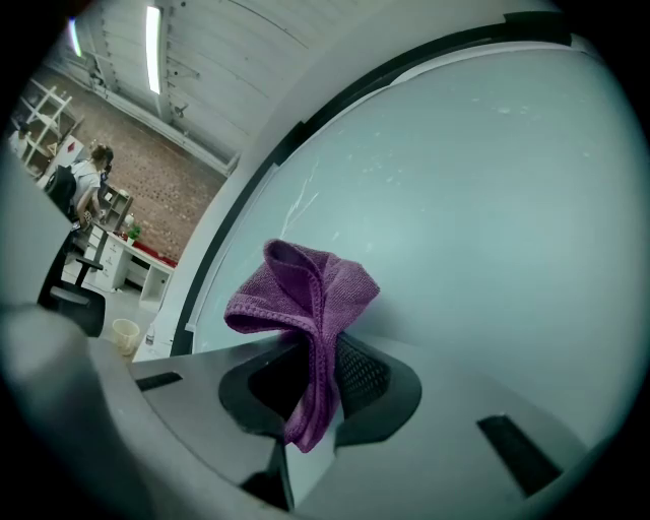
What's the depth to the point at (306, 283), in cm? 9.8 centimetres
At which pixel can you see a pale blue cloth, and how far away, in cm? not found
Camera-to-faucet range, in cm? no faucet in this image
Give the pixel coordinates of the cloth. (304, 288)
